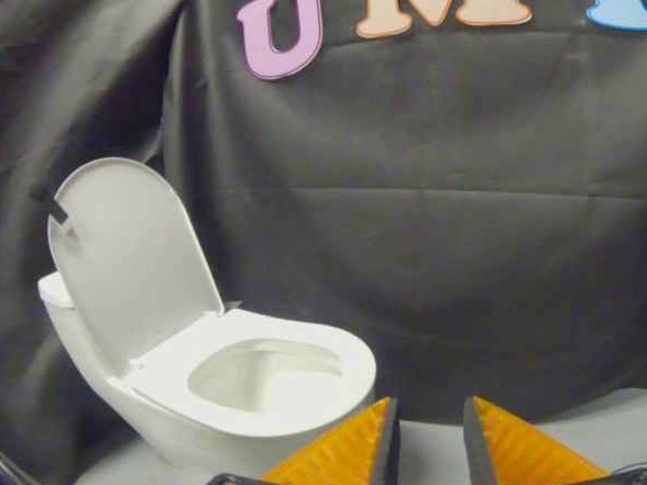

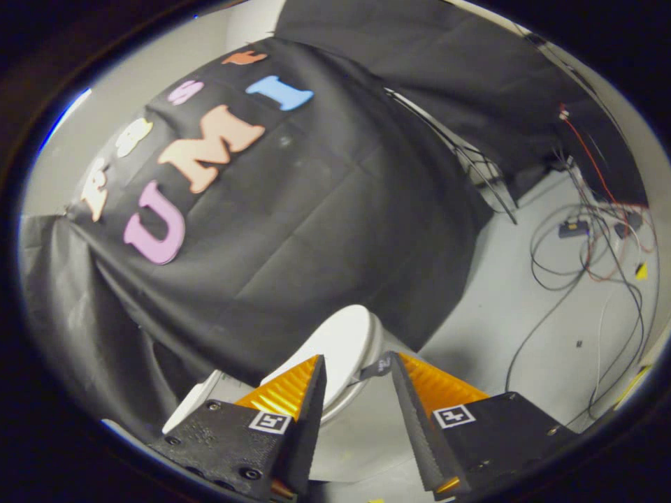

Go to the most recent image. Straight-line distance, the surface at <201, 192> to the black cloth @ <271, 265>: 18 inches.
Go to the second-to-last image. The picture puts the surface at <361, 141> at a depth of 32 inches.
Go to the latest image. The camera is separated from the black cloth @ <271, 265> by 32 inches.
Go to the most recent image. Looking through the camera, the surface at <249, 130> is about 29 inches away.
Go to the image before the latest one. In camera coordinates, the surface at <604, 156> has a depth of 22 inches.
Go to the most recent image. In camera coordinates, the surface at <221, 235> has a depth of 31 inches.
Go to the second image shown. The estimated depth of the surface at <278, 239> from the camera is 32 inches.
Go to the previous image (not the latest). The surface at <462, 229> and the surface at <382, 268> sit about 9 inches from each other.
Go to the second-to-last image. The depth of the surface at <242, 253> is 43 inches.
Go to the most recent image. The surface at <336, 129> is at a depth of 31 inches.
